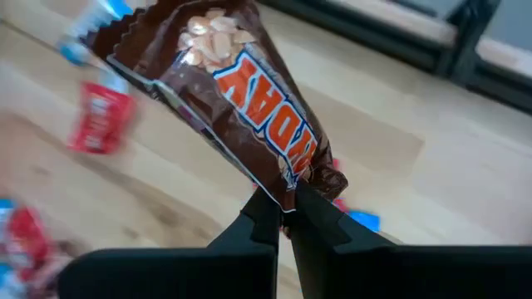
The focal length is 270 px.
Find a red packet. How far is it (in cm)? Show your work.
Position in the image: (108, 105)
Edge pixels: (97, 153), (110, 88)
Apparent size = √((110 − 97)² + (153 − 88)²) = 66 px
Actual size ≈ 7.0 cm
Distance from the camera = focal length × actual size / apparent size = 270 × 7.0 / 66 = 28.6 cm
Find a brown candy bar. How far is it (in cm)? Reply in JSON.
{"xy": [196, 55], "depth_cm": 6.7}
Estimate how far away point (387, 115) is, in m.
0.238
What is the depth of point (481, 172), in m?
0.221
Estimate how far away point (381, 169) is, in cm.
23.9
